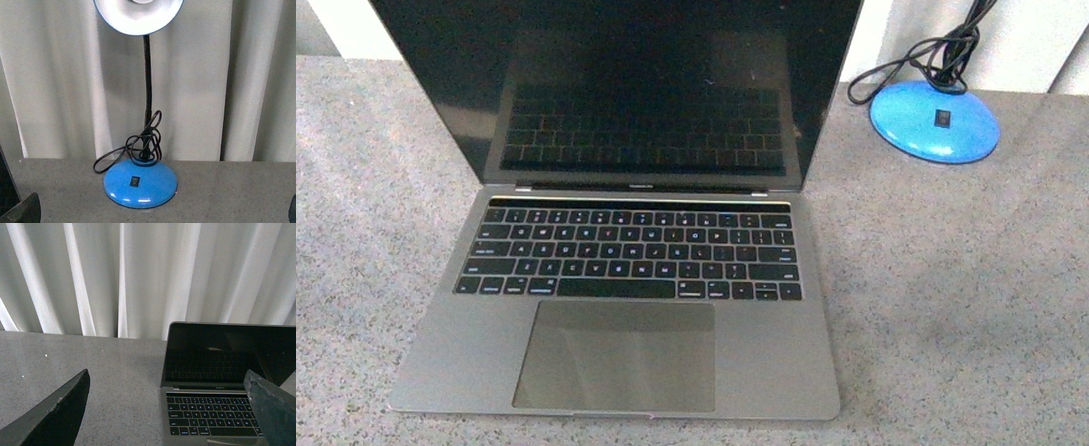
**Question:** Does the blue desk lamp at column 140, row 181 sit beyond the 800 millimeters mark from the camera? Reply YES or NO.
**Answer:** NO

**Question:** Not the pixel distance, the real one: how far is the blue desk lamp at column 140, row 181 from pixel column 84, row 105? Answer in a sentence.
**Answer:** distance from the blue desk lamp at column 140, row 181 to pixel column 84, row 105 is roughly 207 millimeters

**Question:** What's the depth of pixel column 22, row 59 in this frame? Answer in a sentence.
**Answer:** Pixel column 22, row 59 lies at roughly 540 millimeters from the camera.

**Question:** Please report the distance between the lens and pixel column 40, row 91. Answer in a sentence.
**Answer:** From where the picture was taken, pixel column 40, row 91 is about 573 millimeters away.

**Question:** Can you tell how far pixel column 84, row 105 is from the camera? Answer in a sentence.
**Answer:** From the lens, pixel column 84, row 105 is about 633 millimeters away.

